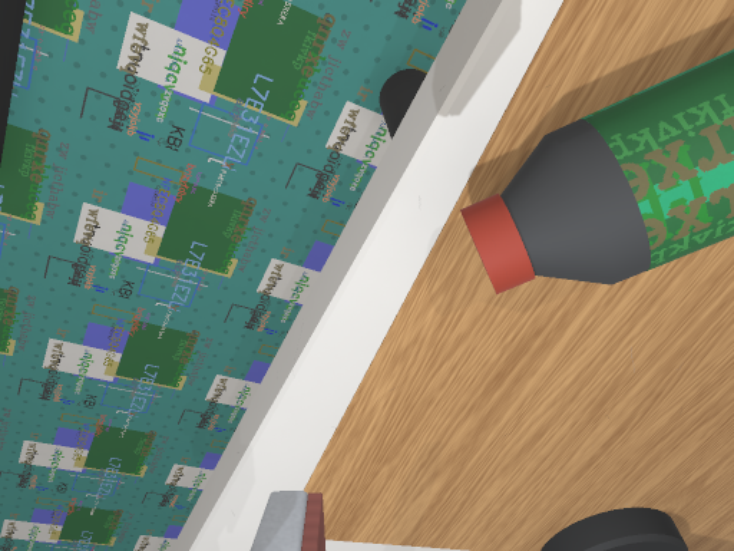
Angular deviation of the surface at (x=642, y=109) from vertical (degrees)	2
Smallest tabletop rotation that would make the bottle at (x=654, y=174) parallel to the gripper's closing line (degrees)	23
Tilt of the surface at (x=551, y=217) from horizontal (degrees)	51
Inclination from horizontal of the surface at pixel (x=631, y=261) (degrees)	12
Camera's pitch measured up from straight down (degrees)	40
